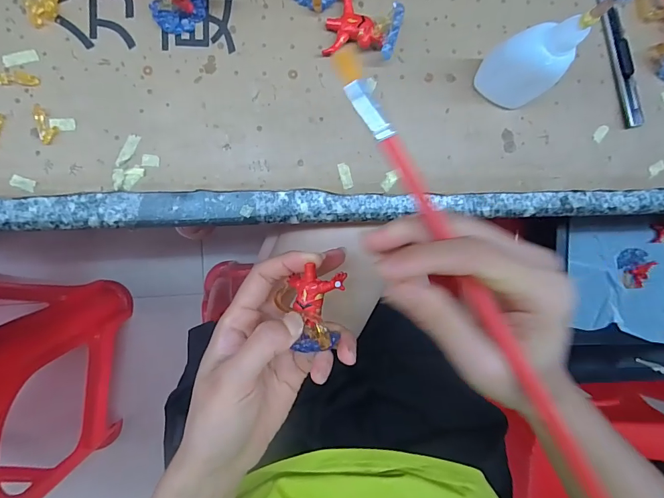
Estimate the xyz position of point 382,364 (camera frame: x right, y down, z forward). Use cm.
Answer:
(5.0, 11.6, 40.5)

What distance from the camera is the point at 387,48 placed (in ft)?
0.865

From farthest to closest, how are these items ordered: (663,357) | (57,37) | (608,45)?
(663,357), (608,45), (57,37)

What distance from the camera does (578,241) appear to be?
1.986 feet

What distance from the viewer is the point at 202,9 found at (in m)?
0.262

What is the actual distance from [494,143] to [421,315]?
173 mm

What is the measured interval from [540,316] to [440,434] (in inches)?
10.73

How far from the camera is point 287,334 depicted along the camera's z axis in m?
0.228

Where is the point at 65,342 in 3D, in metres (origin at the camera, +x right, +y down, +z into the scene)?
(-0.495, 0.172, 0.703)

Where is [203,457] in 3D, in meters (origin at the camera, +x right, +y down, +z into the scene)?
(-0.073, 0.116, 0.219)

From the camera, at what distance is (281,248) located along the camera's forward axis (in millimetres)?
387

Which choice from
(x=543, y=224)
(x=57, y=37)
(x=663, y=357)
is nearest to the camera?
(x=57, y=37)

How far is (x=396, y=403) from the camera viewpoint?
398mm

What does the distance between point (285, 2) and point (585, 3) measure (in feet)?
0.766

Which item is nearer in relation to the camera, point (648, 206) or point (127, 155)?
point (127, 155)

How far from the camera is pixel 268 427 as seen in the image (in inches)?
9.89

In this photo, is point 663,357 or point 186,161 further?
point 663,357

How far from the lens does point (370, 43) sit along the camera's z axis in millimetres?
270

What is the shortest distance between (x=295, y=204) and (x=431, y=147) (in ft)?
0.360

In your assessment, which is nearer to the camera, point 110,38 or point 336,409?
point 110,38

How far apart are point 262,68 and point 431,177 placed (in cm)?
14.6

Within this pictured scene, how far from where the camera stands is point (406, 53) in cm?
28.9

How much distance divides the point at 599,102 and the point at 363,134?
0.191 metres
